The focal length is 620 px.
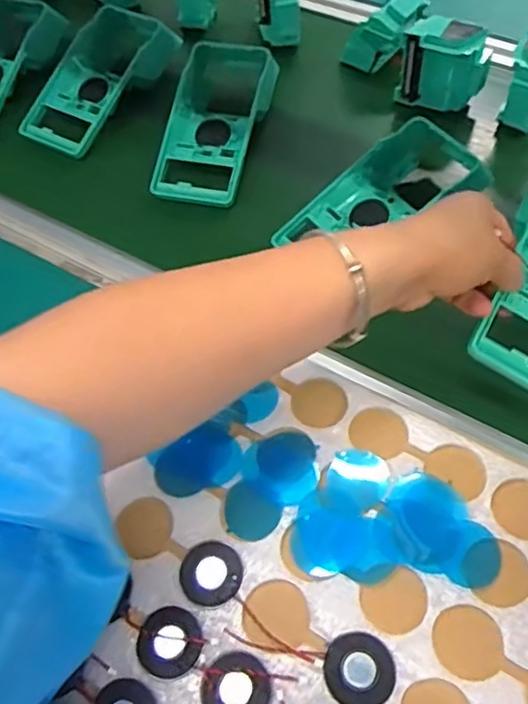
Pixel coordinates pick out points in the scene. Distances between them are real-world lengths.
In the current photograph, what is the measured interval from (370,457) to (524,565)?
3.87 inches

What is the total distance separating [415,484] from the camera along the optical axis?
0.34 metres

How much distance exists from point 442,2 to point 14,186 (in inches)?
47.29

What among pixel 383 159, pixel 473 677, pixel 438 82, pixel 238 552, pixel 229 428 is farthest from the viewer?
pixel 438 82

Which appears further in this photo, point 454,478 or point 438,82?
point 438,82

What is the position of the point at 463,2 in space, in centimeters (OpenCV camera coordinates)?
(47.2, -82.1, 147.2)

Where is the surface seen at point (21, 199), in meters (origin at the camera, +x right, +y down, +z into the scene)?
(-0.276, -0.172, 0.720)

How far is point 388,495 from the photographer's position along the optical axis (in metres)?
0.34

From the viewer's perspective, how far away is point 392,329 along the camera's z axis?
479mm

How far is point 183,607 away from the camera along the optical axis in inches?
12.76

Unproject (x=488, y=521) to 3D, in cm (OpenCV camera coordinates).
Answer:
(12.3, 9.3, 33.0)

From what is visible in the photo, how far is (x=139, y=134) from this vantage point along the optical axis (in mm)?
719

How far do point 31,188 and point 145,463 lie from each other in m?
0.47

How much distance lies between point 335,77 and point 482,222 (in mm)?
449

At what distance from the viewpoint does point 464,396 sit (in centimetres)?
50.4

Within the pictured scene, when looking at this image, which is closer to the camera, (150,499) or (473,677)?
(473,677)

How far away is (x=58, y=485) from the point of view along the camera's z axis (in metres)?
0.23

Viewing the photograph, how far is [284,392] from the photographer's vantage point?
1.265ft

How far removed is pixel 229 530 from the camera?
0.34 meters

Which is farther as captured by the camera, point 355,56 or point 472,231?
point 355,56

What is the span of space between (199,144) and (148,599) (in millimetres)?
454

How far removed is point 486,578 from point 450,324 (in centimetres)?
22.2

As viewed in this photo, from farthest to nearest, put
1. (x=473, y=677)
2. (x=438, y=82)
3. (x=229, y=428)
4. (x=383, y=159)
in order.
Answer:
(x=438, y=82) > (x=383, y=159) > (x=229, y=428) > (x=473, y=677)
